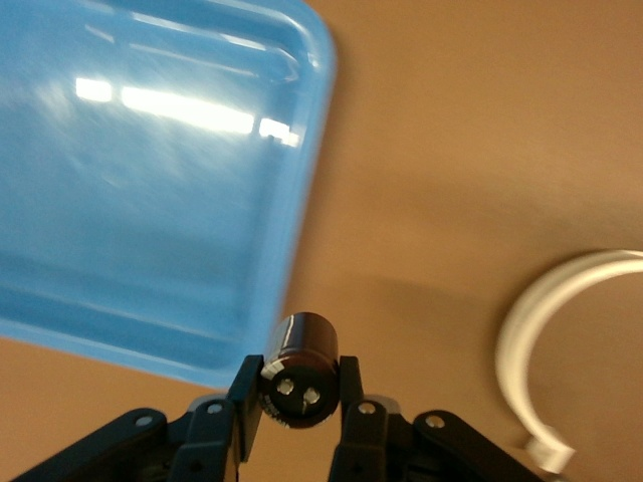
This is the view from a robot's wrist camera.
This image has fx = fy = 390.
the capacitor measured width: 3 cm
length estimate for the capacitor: 5 cm
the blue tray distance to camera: 28 cm
